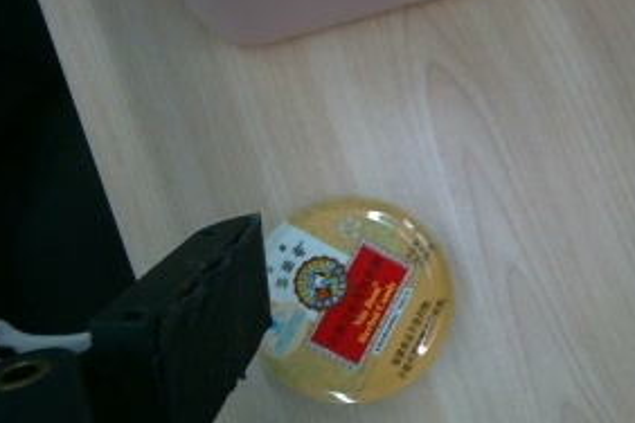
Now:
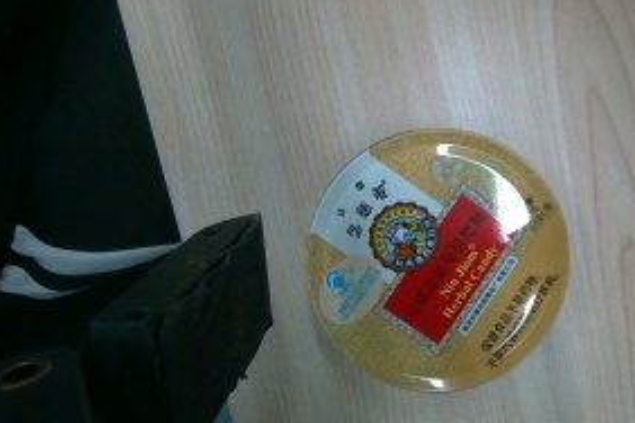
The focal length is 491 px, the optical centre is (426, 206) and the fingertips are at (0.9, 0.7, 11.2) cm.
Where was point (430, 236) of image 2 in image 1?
[341, 280]
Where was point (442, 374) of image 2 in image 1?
[363, 389]
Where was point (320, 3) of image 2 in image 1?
[245, 109]
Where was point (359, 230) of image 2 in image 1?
[285, 282]
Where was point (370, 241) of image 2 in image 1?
[295, 290]
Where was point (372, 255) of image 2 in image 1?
[298, 300]
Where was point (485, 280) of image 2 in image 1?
[388, 309]
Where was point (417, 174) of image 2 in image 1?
[326, 233]
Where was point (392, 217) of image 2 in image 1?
[310, 269]
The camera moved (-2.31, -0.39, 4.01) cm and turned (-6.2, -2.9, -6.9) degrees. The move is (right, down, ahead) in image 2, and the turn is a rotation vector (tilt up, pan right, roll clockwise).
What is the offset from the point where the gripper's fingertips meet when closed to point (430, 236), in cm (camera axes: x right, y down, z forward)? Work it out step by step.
In image 1: (341, 280)
Lens distortion: small
Corrected for the turn = (341, 280) rotated by (6.2, 2.9, 6.9) degrees = (362, 217)
Parallax in x = 362 - 430 = -68 px
Pixels from centre = 362 - 426 = -64 px
Depth = (focal length * move right - pixels from centre * move ahead) / parallax = (491 * (-2.31) - (-64) * 4.01) / (-68) = (-1134.21 - (-256.64)) / (-68) = -877.57 / (-68) = 12.9 cm
Right of the camera = (x - centre x) * depth / focal length = (430 - 426) * 12.9 / 491 = 0.1 cm
Down from the camera = (y - centre y) * depth / focal length = (236 - 206) * 12.9 / 491 = 0.8 cm
From the fingertips = (right, down, depth) - fingertips = (0.1, 0.8, 12.9) - (0.9, 0.7, 11.2) = (-0.8, 0.1, 1.7) cm
Between the fingers? maybe
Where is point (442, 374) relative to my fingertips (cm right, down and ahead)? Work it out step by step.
In image 1: (363, 389)
Lens distortion: small
Corrected for the turn = (363, 389) rotated by (6.2, 2.9, 6.9) degrees = (372, 323)
Parallax in x = 372 - 442 = -70 px
Pixels from centre = 372 - 426 = -54 px
Depth = (focal length * move right - pixels from centre * move ahead) / parallax = (491 * (-2.31) - (-54) * 4.01) / (-70) = (-1134.21 - (-216.54)) / (-70) = -917.67 / (-70) = 13.1 cm
Right of the camera = (x - centre x) * depth / focal length = (442 - 426) * 13.1 / 491 = 0.4 cm
Down from the camera = (y - centre y) * depth / focal length = (374 - 206) * 13.1 / 491 = 4.5 cm
From the fingertips = (right, down, depth) - fingertips = (0.4, 4.5, 13.1) - (0.9, 0.7, 11.2) = (-0.5, 3.8, 1.9) cm
Between the fingers? no
